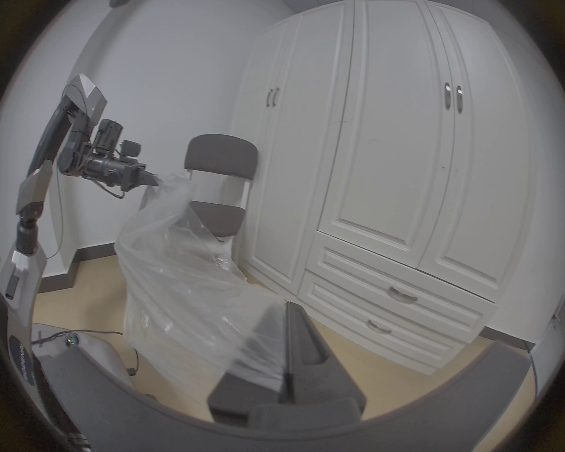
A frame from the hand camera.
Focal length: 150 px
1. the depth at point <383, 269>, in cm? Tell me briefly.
The camera is separated from point <383, 269> by 46 centimetres.
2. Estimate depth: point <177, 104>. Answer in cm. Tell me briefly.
The distance from the camera to point <177, 104> is 71 centimetres.
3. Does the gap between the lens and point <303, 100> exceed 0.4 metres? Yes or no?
Yes
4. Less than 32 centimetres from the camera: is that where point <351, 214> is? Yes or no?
No
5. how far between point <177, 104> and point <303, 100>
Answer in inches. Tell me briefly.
The estimated distance from point <303, 100> to point <177, 104> is 33 inches.
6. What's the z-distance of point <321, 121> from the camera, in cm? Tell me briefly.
From where the picture was taken, point <321, 121> is about 53 centimetres away.
